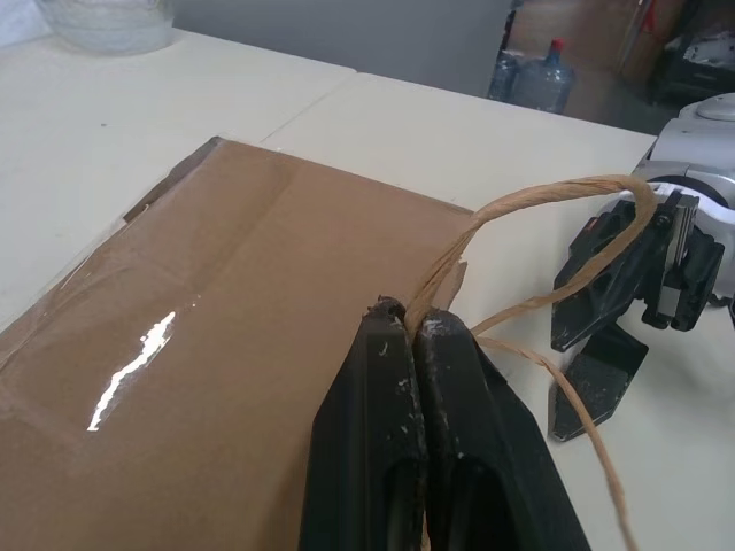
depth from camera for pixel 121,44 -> The depth is 0.549m.
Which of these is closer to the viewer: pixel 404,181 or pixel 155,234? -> Pixel 155,234 is nearer.
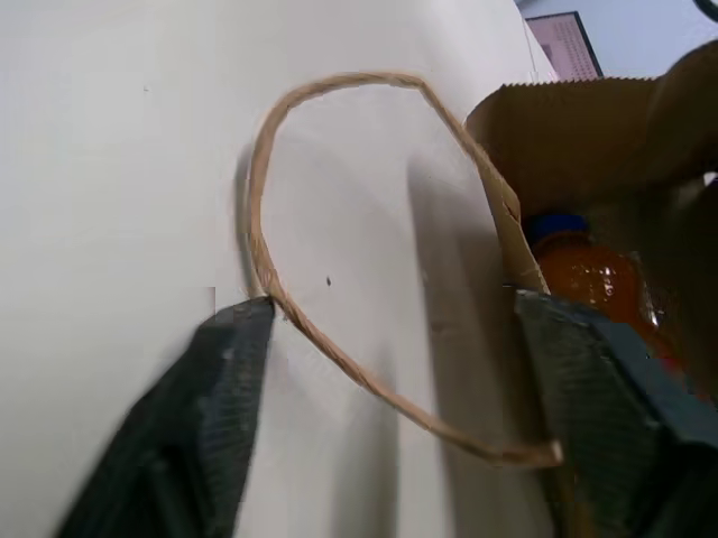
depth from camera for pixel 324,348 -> The depth is 0.116m.
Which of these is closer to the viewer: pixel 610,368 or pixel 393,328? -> Pixel 610,368 is nearer.
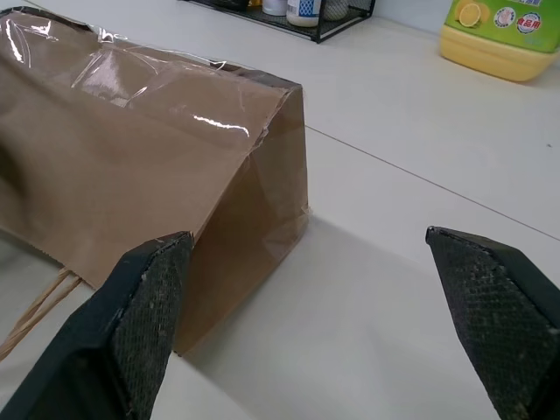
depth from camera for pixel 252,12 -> The depth is 0.555m.
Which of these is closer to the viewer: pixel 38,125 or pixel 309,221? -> Pixel 38,125 is nearer.
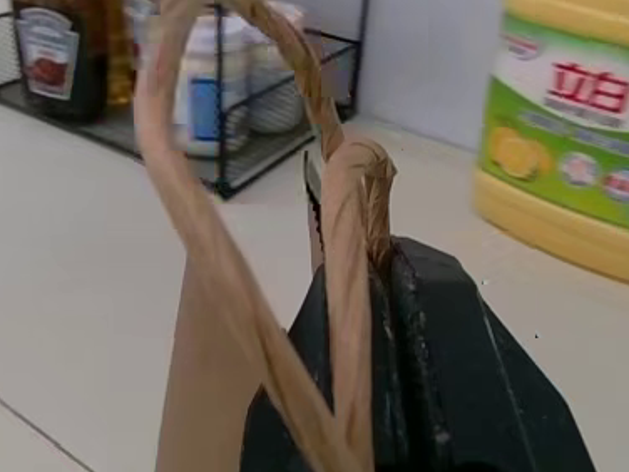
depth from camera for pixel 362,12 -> The depth is 0.540m.
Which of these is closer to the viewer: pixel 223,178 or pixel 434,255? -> Pixel 434,255 is nearer.
